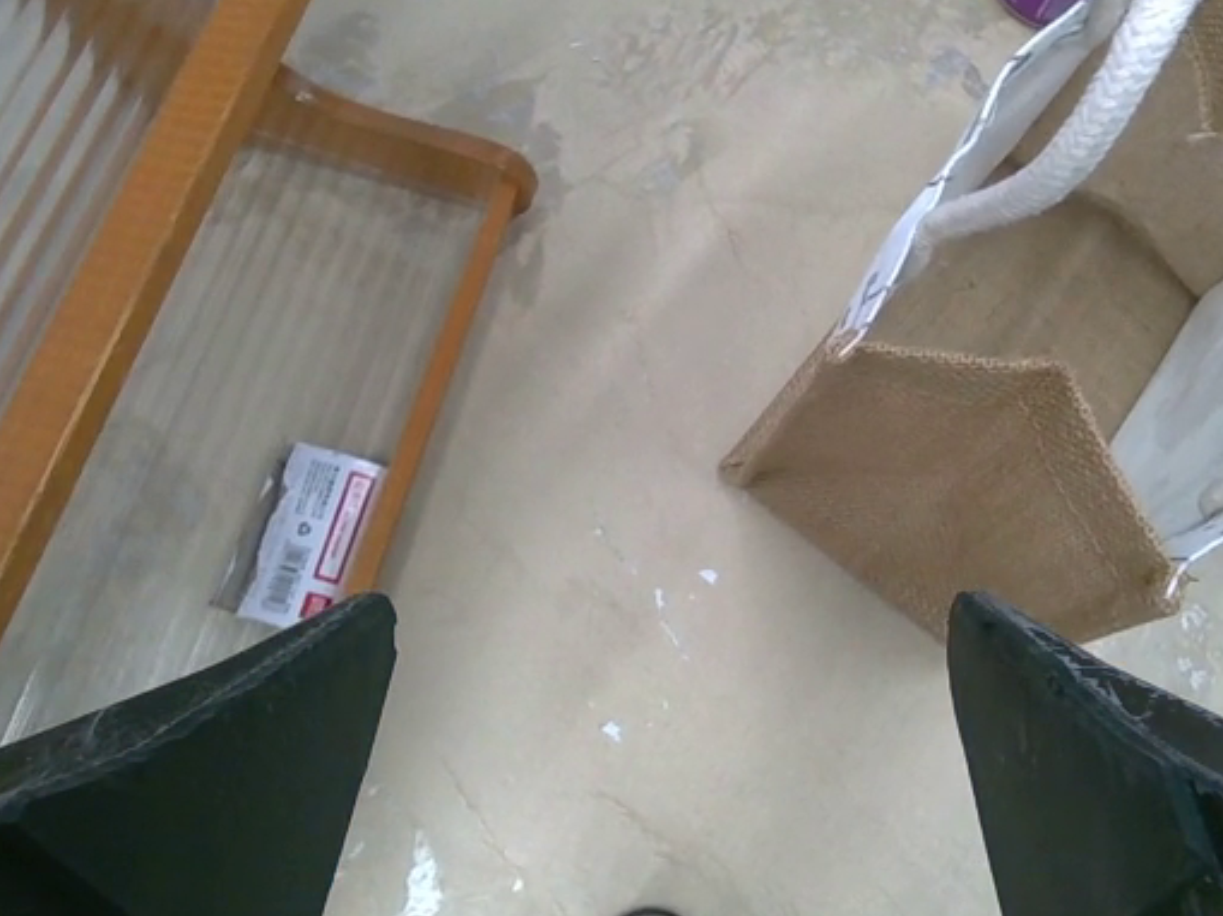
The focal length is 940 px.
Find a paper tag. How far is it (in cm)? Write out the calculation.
Pixel: (311, 534)
Opposite edges: (267, 526), (352, 554)
Size in pixels = √((352 − 267)² + (554 − 526)²) = 89 px
True size ≈ 3.3 cm
Distance from the camera = focal length × true size ÷ size in pixels = 940 × 3.3 ÷ 89 = 34.9 cm
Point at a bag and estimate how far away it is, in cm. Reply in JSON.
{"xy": [1015, 419], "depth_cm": 27.8}
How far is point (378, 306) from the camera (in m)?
0.401
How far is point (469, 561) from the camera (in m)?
0.375
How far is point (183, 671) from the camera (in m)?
0.351
